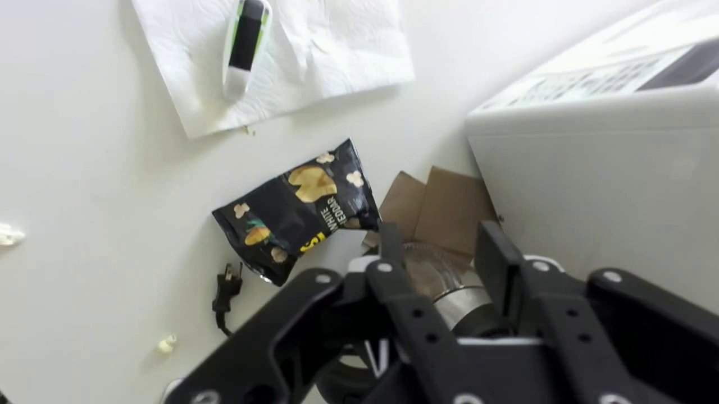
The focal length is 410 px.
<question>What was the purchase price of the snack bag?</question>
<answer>The photo does not show what the snack bag cost.</answer>
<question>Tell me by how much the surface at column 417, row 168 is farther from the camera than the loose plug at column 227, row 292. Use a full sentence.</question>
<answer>In this image, the surface at column 417, row 168 is behind the loose plug at column 227, row 292 by roughly 3 in.</answer>
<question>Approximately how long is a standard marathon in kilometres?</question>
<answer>About 42 kilometres</answer>
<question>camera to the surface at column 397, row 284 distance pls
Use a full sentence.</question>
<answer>The depth at the surface at column 397, row 284 is 5 in.</answer>
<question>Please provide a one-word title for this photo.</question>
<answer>Tabletop</answer>
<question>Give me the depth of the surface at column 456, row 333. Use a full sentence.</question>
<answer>The distance between the lens and the surface at column 456, row 333 is 13 in.</answer>
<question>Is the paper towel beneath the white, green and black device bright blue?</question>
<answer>No, the paper towel is white.</answer>
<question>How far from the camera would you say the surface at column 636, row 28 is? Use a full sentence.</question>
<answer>Measured from the camera, the surface at column 636, row 28 is 20 in away.</answer>
